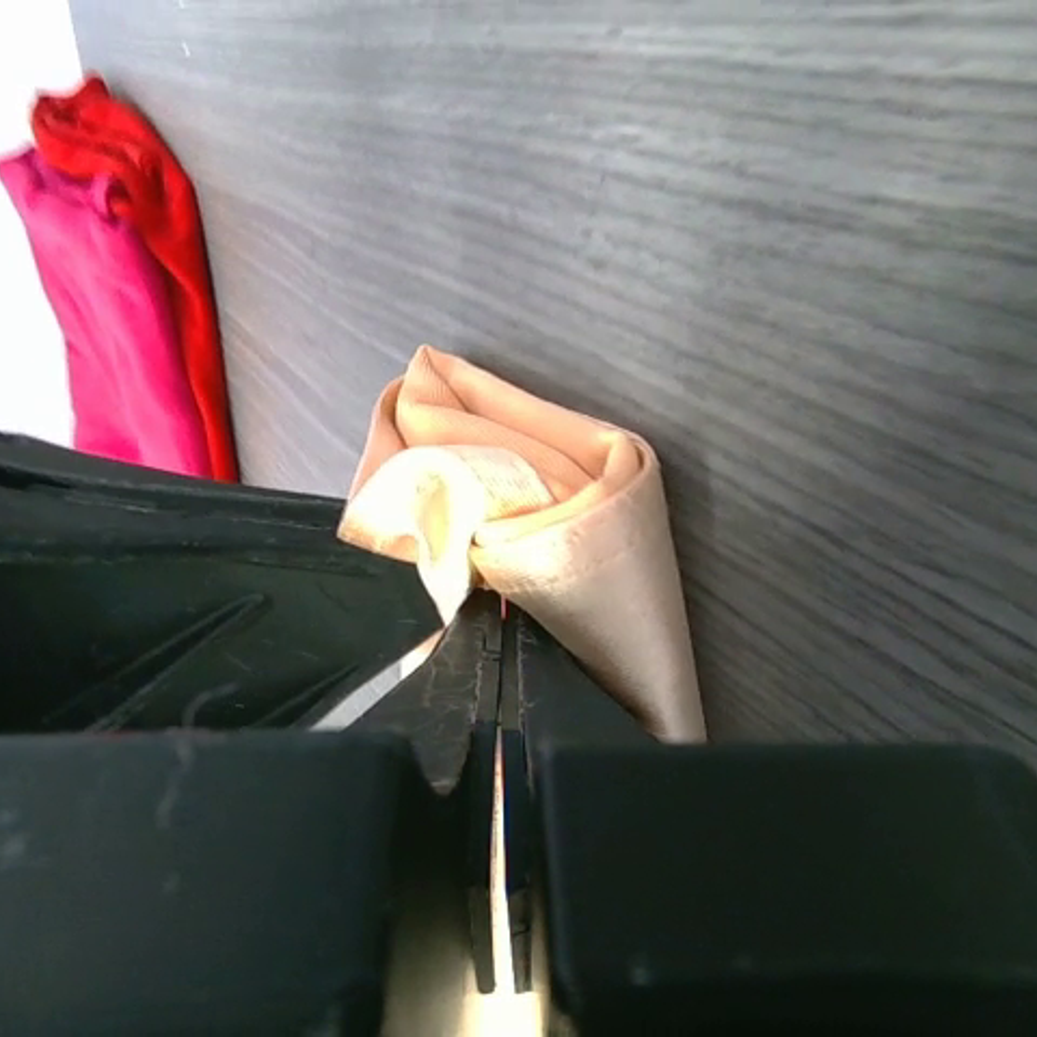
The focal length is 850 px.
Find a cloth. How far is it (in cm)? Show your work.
Pixel: (497, 487)
Edges: (521, 604), (618, 428)
Apparent span = √((618 - 521)² + (604 - 428)²) = 201 px
Real span ≈ 2.8 cm
Distance from the camera = focal length · real span / apparent span = 850 · 2.8 / 201 = 11.8 cm
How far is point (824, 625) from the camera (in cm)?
9.9
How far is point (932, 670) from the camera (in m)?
0.09
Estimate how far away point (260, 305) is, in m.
0.27
